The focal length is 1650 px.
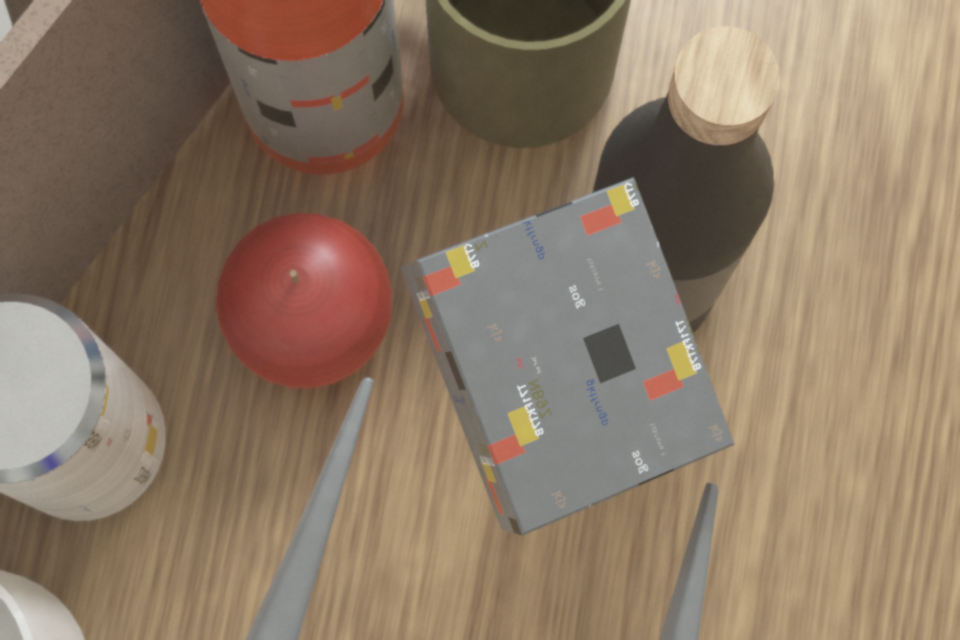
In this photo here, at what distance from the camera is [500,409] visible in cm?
45.7

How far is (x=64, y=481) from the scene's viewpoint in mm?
578

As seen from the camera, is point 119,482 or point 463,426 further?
point 119,482

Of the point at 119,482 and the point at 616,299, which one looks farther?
the point at 119,482

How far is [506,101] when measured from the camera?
655 millimetres

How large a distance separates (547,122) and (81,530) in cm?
25.3

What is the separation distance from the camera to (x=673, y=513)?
671 millimetres

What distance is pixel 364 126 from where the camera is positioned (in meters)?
0.666

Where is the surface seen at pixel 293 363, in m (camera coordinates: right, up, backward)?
(-0.072, -0.017, -0.634)

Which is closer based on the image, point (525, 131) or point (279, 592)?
point (279, 592)

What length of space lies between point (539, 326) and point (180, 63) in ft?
0.838

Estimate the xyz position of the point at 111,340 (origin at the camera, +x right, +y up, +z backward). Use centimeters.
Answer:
(-15.4, -0.9, -68.7)

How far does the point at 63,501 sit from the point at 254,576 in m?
0.091

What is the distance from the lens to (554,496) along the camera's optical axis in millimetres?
460

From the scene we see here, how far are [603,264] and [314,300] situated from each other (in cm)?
18.8

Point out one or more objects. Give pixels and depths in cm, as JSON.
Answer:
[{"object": "bottle", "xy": [702, 161], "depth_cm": 49.8}]

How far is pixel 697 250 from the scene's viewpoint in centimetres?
54.7

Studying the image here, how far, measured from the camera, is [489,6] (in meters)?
0.718
